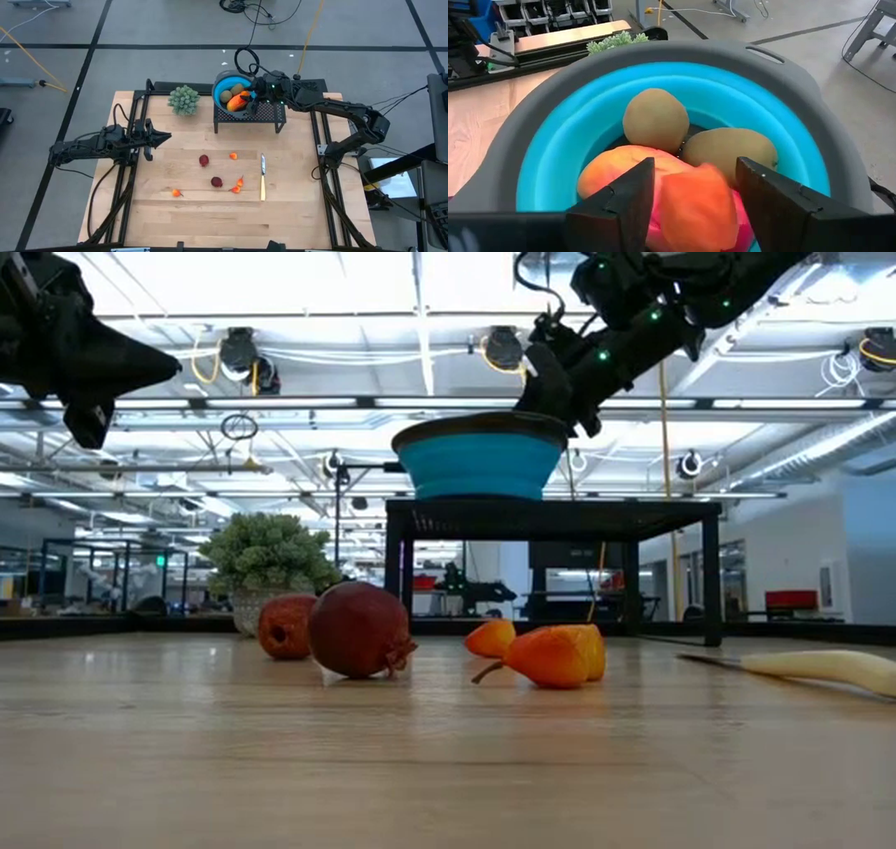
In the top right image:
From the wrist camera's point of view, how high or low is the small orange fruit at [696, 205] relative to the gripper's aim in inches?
down: 0.4
